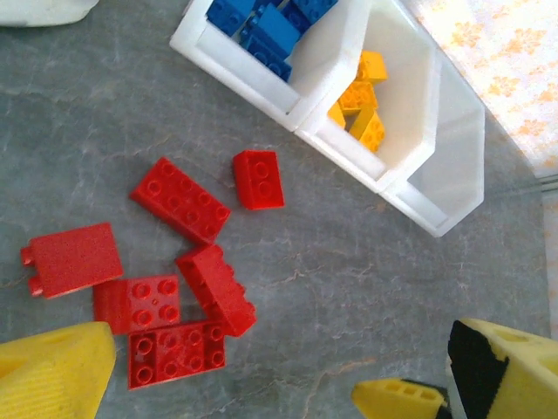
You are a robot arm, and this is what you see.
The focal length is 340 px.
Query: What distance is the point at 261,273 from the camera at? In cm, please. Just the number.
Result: 28.7
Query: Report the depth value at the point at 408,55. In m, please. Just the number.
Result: 0.390
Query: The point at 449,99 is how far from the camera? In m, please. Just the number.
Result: 0.435
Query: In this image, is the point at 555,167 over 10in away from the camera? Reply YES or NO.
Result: YES
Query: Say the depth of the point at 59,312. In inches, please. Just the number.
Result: 7.8
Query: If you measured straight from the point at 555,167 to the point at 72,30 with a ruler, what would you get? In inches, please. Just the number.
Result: 38.3
